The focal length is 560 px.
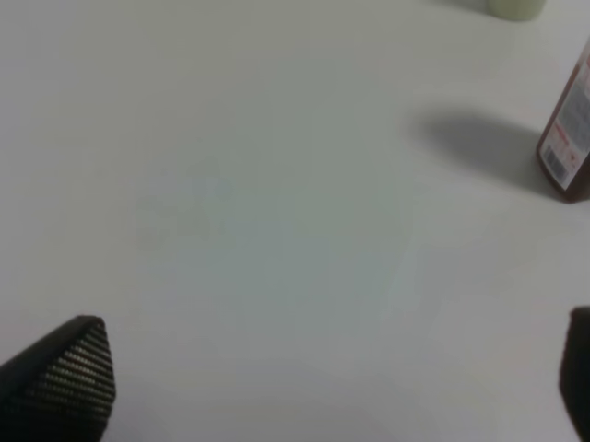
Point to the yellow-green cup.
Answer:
[513,8]

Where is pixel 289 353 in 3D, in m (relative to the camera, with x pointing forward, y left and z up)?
(0.296, 0.003, -0.071)

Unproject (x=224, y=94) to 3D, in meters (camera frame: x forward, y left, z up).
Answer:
(0.427, 0.053, 0.094)

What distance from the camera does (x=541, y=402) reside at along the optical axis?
27.6cm

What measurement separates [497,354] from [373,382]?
6.6 centimetres

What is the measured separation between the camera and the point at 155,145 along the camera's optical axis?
39.3 centimetres

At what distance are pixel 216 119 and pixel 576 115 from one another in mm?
236

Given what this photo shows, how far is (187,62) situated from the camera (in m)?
0.455

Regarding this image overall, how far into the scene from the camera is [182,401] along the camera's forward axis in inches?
11.05

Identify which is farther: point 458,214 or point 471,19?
point 471,19

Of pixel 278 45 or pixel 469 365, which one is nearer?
pixel 469 365

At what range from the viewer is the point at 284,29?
19.05 inches

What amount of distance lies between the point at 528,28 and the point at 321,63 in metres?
0.182

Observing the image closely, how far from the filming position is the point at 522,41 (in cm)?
46.6

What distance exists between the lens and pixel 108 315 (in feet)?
1.020

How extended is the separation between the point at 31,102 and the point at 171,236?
175 mm

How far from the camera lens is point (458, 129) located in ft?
1.312
